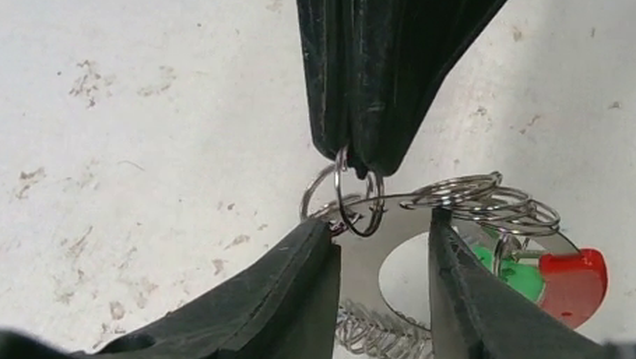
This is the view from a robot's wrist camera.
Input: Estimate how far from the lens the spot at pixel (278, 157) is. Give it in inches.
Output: 13.4
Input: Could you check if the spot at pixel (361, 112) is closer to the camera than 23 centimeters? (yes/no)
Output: yes
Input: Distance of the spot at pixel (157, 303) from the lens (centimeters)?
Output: 32.0
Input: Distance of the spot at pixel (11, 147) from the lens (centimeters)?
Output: 38.9
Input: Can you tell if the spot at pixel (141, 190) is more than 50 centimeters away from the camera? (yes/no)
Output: no
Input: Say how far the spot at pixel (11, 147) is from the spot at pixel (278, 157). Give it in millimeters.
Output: 169
